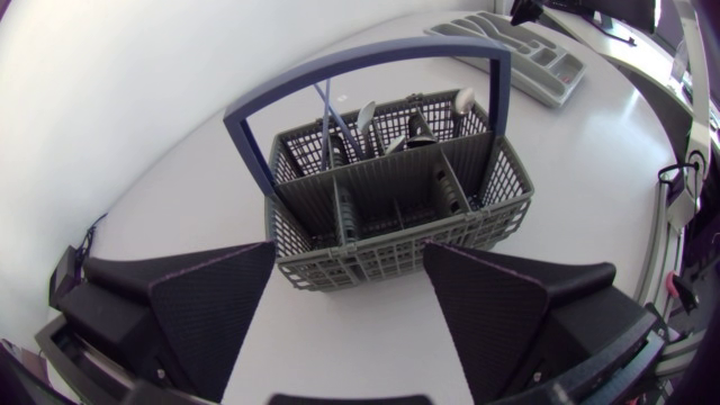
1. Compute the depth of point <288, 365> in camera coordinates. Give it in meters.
0.228 meters.
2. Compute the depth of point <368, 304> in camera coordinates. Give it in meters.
0.257 meters.
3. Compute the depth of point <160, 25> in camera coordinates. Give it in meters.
0.375 meters.
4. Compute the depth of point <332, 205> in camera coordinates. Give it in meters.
0.259 meters.
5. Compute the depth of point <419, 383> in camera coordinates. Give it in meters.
0.192 meters.
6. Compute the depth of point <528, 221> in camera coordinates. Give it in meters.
0.263 meters.
